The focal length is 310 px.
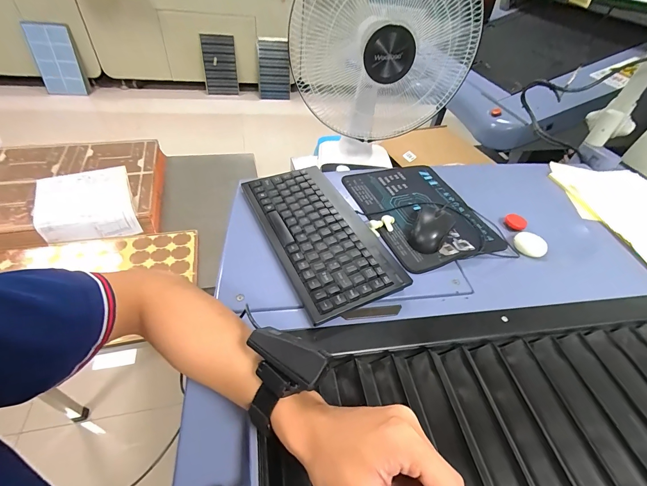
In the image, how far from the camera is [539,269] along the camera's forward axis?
501mm

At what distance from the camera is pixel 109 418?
3.572 feet

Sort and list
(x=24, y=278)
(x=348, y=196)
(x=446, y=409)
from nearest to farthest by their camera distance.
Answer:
(x=24, y=278) < (x=446, y=409) < (x=348, y=196)

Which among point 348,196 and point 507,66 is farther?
point 507,66

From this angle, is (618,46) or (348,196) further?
(618,46)

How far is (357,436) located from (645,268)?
1.968 ft

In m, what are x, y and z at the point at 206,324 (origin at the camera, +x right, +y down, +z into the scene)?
(-0.112, 0.078, 0.296)

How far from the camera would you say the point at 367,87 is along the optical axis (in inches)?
37.15

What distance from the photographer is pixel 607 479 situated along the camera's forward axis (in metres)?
0.317

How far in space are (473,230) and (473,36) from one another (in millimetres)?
555

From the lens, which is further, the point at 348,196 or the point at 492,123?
the point at 492,123

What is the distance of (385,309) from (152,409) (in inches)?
42.87

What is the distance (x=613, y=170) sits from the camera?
28.77 inches

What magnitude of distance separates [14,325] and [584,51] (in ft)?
6.961

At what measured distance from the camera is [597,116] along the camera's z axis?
763mm

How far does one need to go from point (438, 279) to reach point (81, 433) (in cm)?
132.3

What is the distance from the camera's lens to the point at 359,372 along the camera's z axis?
0.354 meters

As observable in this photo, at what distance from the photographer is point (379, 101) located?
36.05 inches

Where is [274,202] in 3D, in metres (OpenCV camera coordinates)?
(-0.081, -0.067, 0.503)

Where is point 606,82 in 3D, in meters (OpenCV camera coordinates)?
(1.049, -0.595, 1.145)

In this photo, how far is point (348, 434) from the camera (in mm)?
224

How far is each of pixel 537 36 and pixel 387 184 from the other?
163.2cm

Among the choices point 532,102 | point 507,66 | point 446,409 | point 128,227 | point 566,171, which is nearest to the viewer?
point 446,409
